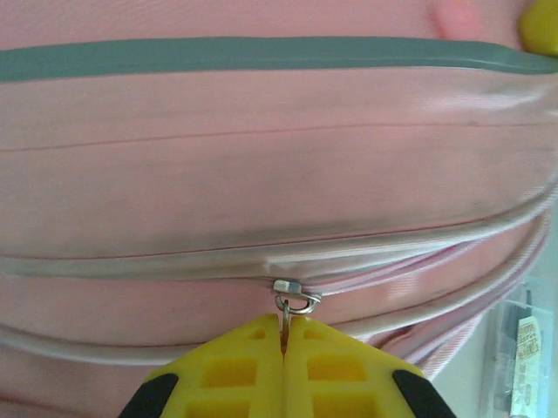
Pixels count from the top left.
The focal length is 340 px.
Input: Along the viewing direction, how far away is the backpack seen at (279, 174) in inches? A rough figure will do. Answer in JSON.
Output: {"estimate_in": 4}
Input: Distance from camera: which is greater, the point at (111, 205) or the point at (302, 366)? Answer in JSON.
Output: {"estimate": "point at (111, 205)"}
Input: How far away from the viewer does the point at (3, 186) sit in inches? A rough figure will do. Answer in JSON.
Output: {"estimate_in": 4}
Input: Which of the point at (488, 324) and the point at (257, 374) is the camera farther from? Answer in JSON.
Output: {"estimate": "point at (488, 324)"}
